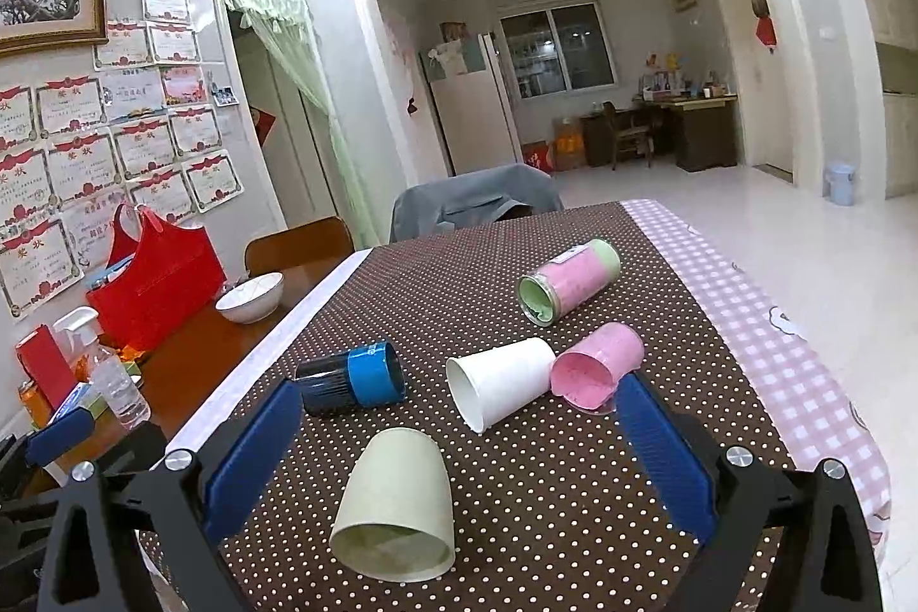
(1) How wide is the pink-and-green tumbler from the gripper's point of view?
[a] 25 millimeters
[b] 64 millimeters
[c] 40 millimeters
[d] 104 millimeters
Solution: [b] 64 millimeters
(2) the depth at the blue-and-black can?
[a] 374 millimeters
[b] 882 millimeters
[c] 574 millimeters
[d] 1354 millimeters
Solution: [a] 374 millimeters
(3) Which sits further from the lens, the pink cup at <597, 367> or the dotted tablecloth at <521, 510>?
[a] the pink cup
[b] the dotted tablecloth
Solution: [a] the pink cup
(4) What's the spatial distance between the pink cup at <597, 367> and the pink-and-green tumbler at <569, 281>?
[a] 147 millimeters
[b] 279 millimeters
Solution: [a] 147 millimeters
(5) Which of these is closer to the viewer: the pale green cup at <397, 504> or the pink-and-green tumbler?
[a] the pale green cup
[b] the pink-and-green tumbler
Solution: [a] the pale green cup
(6) In this picture, how far from the camera is the white paper cup at <499, 383>?
[a] 316 millimeters
[b] 492 millimeters
Solution: [a] 316 millimeters
